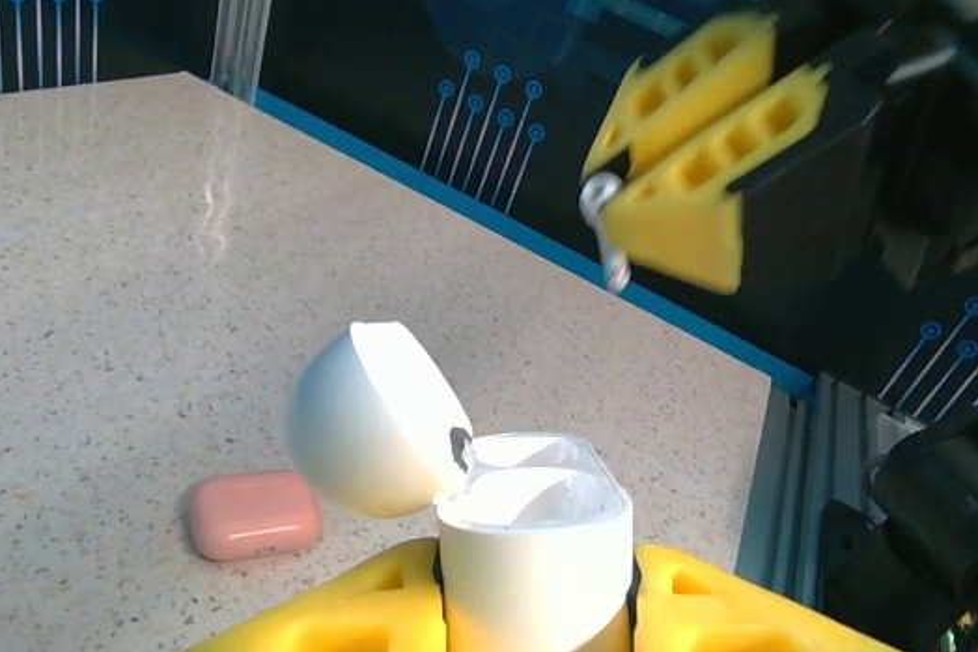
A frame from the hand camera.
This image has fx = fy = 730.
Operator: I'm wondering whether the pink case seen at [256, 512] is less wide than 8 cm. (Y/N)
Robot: Y
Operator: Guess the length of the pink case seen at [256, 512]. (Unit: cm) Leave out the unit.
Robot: 5.9
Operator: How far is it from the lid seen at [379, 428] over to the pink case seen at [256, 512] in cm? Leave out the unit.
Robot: 30.7
